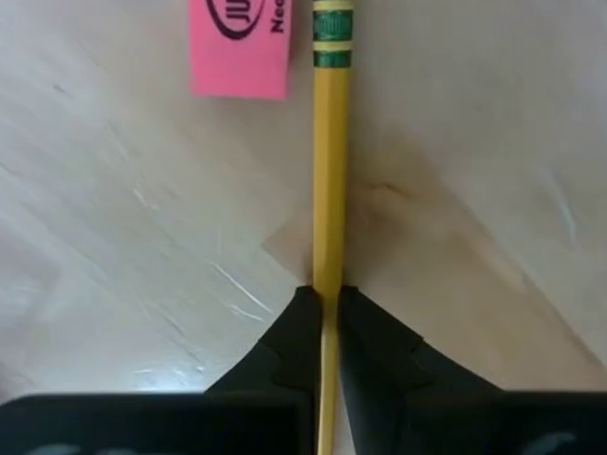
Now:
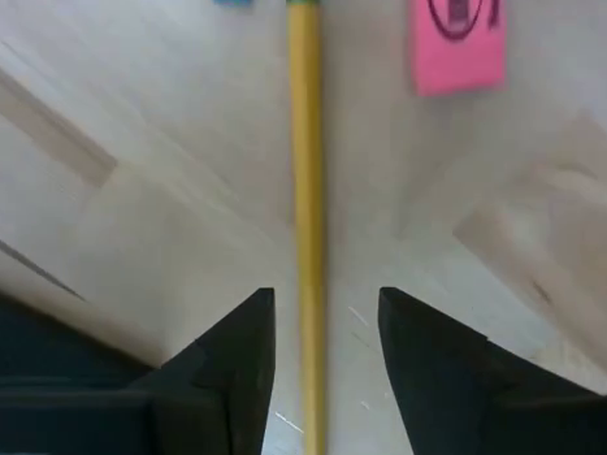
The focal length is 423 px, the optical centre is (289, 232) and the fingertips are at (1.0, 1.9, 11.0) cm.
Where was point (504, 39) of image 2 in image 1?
[288, 48]
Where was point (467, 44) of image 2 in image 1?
[246, 45]
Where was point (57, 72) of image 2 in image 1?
out of view
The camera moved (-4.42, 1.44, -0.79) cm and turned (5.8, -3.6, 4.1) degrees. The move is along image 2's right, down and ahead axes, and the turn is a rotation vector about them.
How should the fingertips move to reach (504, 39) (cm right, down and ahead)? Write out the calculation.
Match in image 1: (288, 48)
Lens distortion: small
With the camera's turn undone = (288, 48) rotated by (-5.8, 3.6, -4.1) degrees = (303, 96)
Parallax in x = 303 - 504 = -201 px
Pixels from centre = 303 - 289 = 14 px
Depth = (focal length · move right - pixels from centre · move ahead) / parallax = (423 · (-4.42) - 14 · (-0.79)) / (-201) = (-1869.66 - (-11.06)) / (-201) = -1858.6 / (-201) = 9.2 cm
Right of the camera = (x - centre x) · depth / focal length = (504 - 289) · 9.2 / 423 = 4.7 cm
Down from the camera = (y - centre y) · depth / focal length = (39 - 232) · 9.2 / 423 = -4.2 cm
From the fingertips = (right, down, depth) - fingertips = (4.7, -4.2, 9.2) - (1.0, 1.9, 11.0) = (3.7, -6.1, -1.8) cm
Would the fingertips close on that exact spot? no
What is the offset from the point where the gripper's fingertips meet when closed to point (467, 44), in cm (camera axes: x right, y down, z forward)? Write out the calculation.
Match in image 1: (246, 45)
Lens distortion: small
With the camera's turn undone = (246, 45) rotated by (-5.8, 3.6, -4.1) degrees = (263, 97)
Parallax in x = 263 - 467 = -204 px
Pixels from centre = 263 - 289 = -26 px
Depth = (focal length · move right - pixels from centre · move ahead) / parallax = (423 · (-4.42) - (-26) · (-0.79)) / (-204) = (-1869.66 - 20.54) / (-204) = -1890.2 / (-204) = 9.3 cm
Right of the camera = (x - centre x) · depth / focal length = (467 - 289) · 9.3 / 423 = 3.9 cm
Down from the camera = (y - centre y) · depth / focal length = (44 - 232) · 9.3 / 423 = -4.1 cm
From the fingertips = (right, down, depth) - fingertips = (3.9, -4.1, 9.3) - (1.0, 1.9, 11.0) = (2.9, -6.0, -1.7) cm
Would the fingertips close on that exact spot? no
